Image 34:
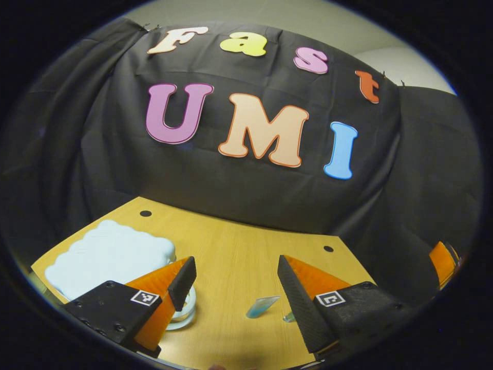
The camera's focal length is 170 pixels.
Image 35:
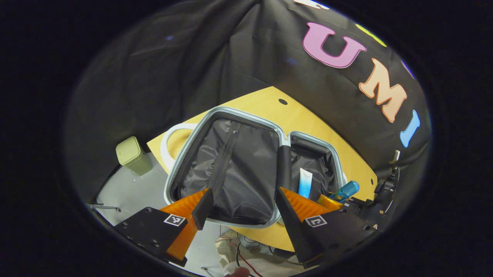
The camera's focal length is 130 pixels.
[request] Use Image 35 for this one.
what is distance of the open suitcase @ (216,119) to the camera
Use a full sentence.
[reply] Along the camera's viewing axis, the open suitcase @ (216,119) is 31.8 centimeters out.
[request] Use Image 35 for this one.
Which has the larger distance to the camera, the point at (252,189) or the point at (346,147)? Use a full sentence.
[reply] Seen from the camera, of the point at (252,189) and the point at (346,147) the further one is the point at (346,147).
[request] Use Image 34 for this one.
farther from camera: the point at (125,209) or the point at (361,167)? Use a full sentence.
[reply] In terms of distance to the camera, between the point at (125,209) and the point at (361,167) the larger belongs to the point at (361,167).
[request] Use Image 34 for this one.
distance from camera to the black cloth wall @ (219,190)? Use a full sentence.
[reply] The estimated depth of the black cloth wall @ (219,190) from the camera is 68.1 centimeters.
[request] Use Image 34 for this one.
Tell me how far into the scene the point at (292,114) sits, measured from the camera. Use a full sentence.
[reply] The point at (292,114) appears at a camera distance of 60.5 centimeters.
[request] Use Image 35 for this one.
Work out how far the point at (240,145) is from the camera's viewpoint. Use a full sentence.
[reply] The depth at the point at (240,145) is 29.3 centimeters.
